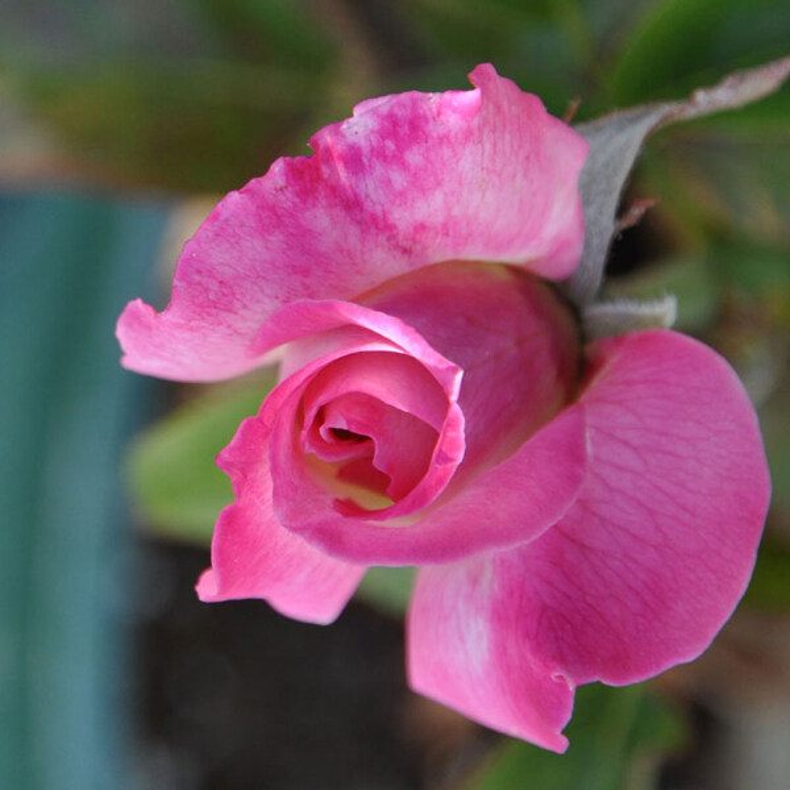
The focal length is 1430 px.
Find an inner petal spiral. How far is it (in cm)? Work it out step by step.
Position in the image: (371, 425)
Edge pixels: (352, 500), (393, 353)
Span in pixels = √((393 - 352)² + (500 - 353)²) = 153 px
Actual span ≈ 1.6 cm
Distance = focal length · actual span / span in pixels = 1430 · 1.6 / 153 = 15.0 cm
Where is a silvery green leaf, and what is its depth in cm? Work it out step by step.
Position in the image: (628, 316)
Edge pixels: (582, 323), (677, 310)
Span in pixels = √((677 - 582)² + (323 - 310)²) = 96 px
Actual span ≈ 1.1 cm
Distance = focal length · actual span / span in pixels = 1430 · 1.1 / 96 = 16.4 cm
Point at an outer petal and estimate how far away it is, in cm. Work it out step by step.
Position in the image: (368, 219)
Edge pixels: (119, 333), (573, 132)
Span in pixels = √((573 - 119)² + (333 - 132)²) = 497 px
Actual span ≈ 5.1 cm
Distance = focal length · actual span / span in pixels = 1430 · 5.1 / 497 = 14.7 cm
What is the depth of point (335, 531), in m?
0.143
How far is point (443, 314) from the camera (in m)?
0.154
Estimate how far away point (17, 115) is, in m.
0.251
